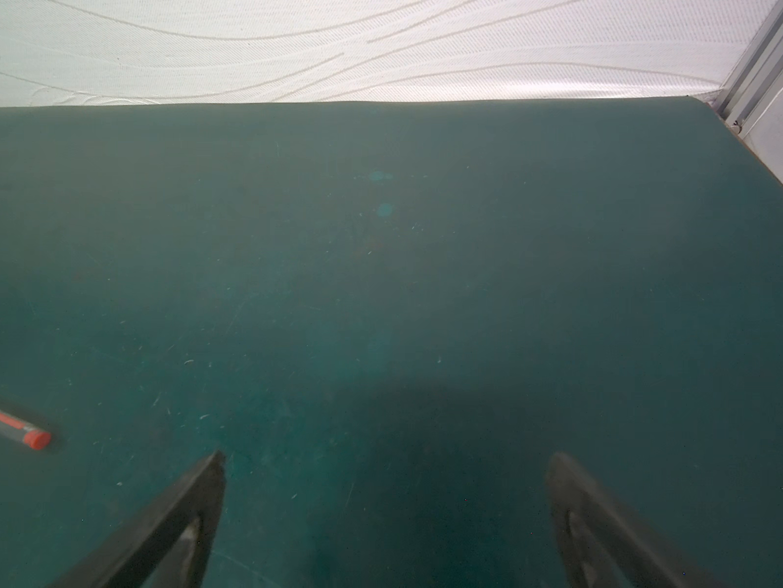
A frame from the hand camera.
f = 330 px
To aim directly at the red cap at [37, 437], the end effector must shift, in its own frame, down.
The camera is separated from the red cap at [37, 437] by 17.8 cm.
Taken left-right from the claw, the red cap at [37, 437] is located 18.6 cm left.
